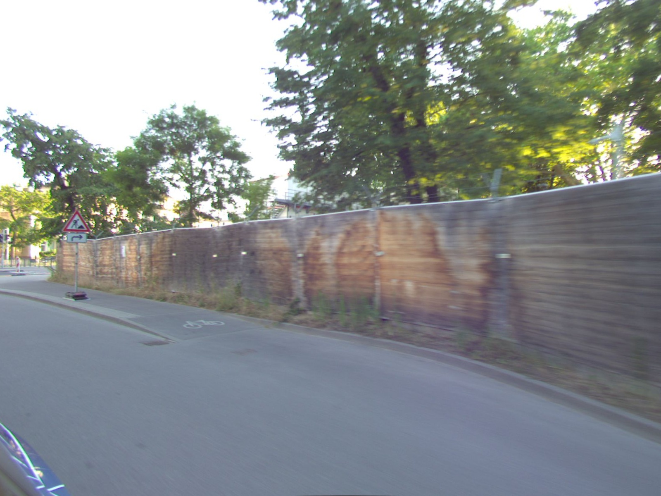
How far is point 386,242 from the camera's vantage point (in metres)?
7.58

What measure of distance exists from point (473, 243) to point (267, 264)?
561cm

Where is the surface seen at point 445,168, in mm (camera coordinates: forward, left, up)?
(9235, -2619, 1748)

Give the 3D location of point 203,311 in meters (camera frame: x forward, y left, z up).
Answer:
(11.51, 3.47, -1.68)

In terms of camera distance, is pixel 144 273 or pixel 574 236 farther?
pixel 144 273

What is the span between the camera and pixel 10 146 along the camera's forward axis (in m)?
21.1

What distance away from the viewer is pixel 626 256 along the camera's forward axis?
4.25m

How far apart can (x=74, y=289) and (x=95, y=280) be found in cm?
92

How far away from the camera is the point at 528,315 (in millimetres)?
5585

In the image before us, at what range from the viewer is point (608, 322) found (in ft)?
14.4

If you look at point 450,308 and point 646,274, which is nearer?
point 646,274

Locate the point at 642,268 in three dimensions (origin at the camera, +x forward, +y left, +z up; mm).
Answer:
(4064, -3184, -200)

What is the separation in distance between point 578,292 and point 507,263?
4.00 ft

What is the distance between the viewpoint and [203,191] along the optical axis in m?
16.4

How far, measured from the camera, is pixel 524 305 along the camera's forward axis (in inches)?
221

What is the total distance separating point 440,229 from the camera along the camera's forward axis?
6.74 m

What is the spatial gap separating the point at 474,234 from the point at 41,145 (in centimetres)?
2372

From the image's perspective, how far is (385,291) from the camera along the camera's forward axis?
302 inches

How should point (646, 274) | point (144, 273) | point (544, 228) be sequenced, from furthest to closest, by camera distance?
1. point (144, 273)
2. point (544, 228)
3. point (646, 274)

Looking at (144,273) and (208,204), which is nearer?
(144,273)

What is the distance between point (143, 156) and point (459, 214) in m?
12.6

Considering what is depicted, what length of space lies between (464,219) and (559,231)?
1.56 m

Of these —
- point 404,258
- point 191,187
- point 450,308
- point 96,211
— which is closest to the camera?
point 450,308
